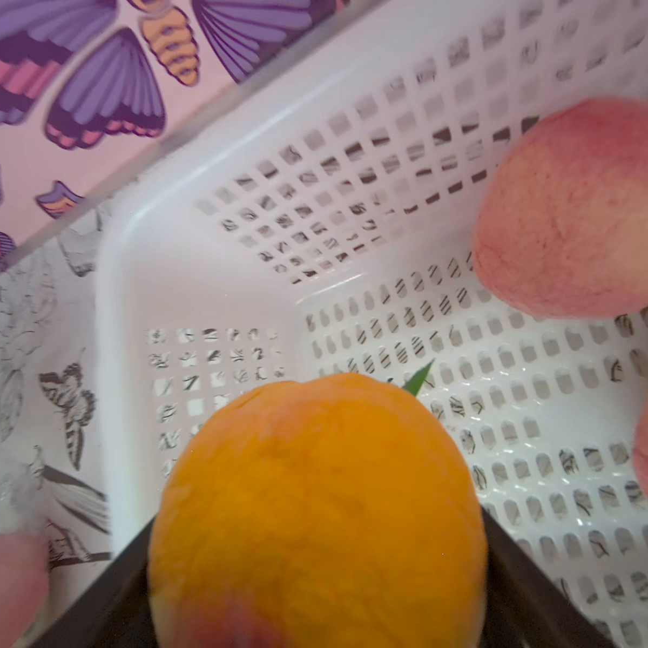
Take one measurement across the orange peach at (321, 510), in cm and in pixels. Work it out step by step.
Physical span ~ 6.4 cm
Edge pixels: (160, 510), (480, 510)
Span in the image = 480 - 160 = 320 px
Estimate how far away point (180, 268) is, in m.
0.165
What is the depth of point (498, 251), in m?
0.135
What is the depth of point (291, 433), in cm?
7.0
